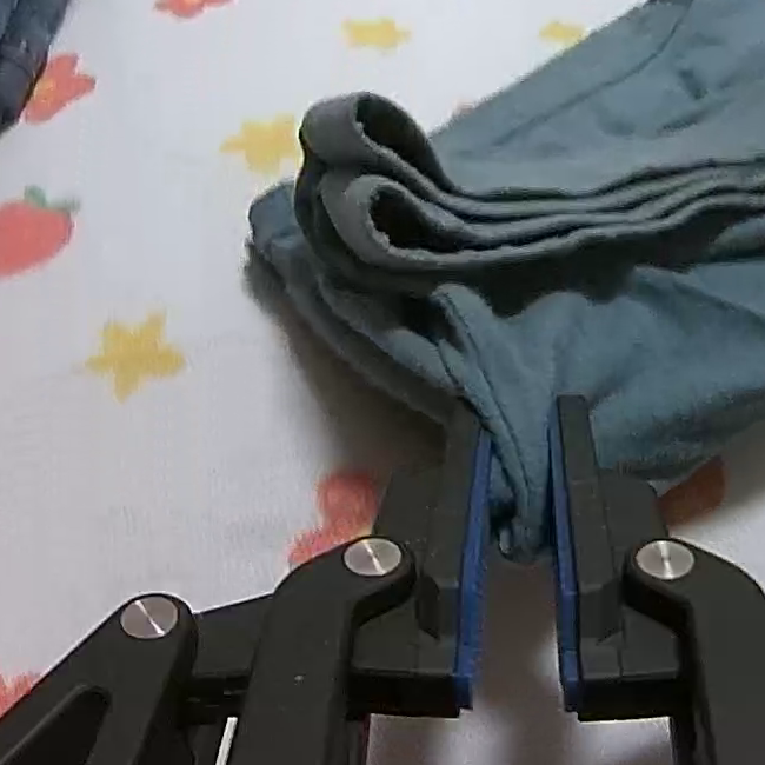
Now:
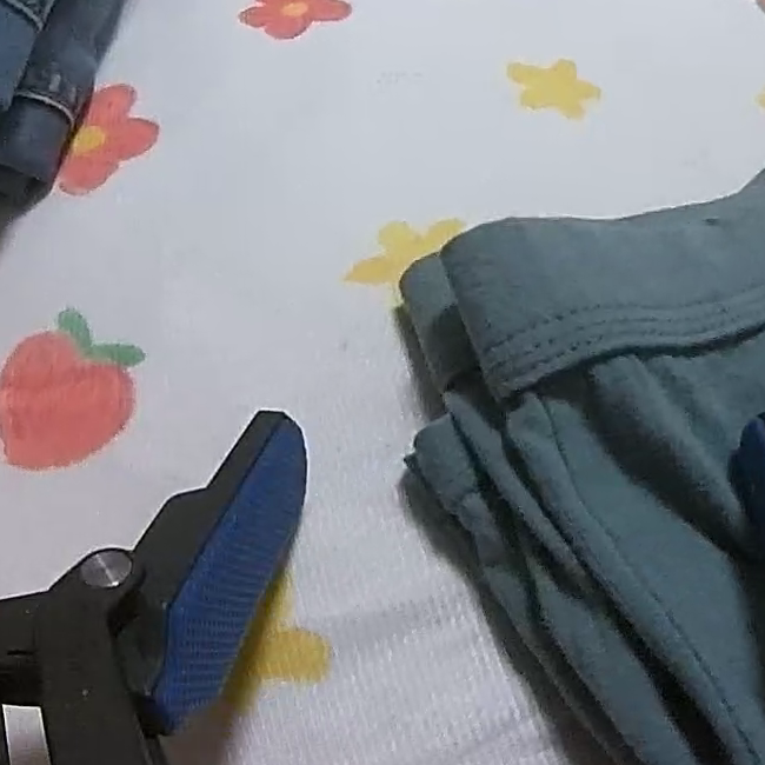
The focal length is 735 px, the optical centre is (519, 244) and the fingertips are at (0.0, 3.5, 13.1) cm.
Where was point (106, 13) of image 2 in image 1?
[57, 5]
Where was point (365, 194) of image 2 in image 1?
[235, 107]
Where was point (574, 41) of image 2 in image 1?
[398, 6]
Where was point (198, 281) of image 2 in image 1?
[120, 163]
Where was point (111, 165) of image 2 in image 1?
[61, 103]
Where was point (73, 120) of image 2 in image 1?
[34, 75]
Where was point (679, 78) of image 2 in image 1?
[475, 24]
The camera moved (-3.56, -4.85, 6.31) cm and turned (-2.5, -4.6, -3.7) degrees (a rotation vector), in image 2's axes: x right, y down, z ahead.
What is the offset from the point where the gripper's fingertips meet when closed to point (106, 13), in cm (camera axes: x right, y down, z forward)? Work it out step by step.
In image 1: (57, 5)
Lens distortion: too large to triangulate
Depth ≈ 18.1 cm
Right of the camera ≈ -12.0 cm
Down from the camera ≈ -6.7 cm
Offset = (right, down, depth) - fingertips = (-12.0, -6.7, 18.1) - (0.0, 3.5, 13.1) = (-12.0, -10.2, 5.0) cm
Would closing now pinch that exact spot? no
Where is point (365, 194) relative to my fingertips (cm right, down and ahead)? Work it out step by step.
In image 1: (235, 107)
Lens distortion: too large to triangulate
Depth ≈ 16.3 cm
Right of the camera = (x - centre x) × depth / focal length = (365 - 519) × 16.3 / 735 = -3.4 cm
Down from the camera = (y - centre y) × depth / focal length = (194 - 244) × 16.3 / 735 = -1.1 cm
Offset = (right, down, depth) - fingertips = (-3.4, -1.1, 16.3) - (0.0, 3.5, 13.1) = (-3.4, -4.6, 3.2) cm
Would closing now pinch that exact spot? no
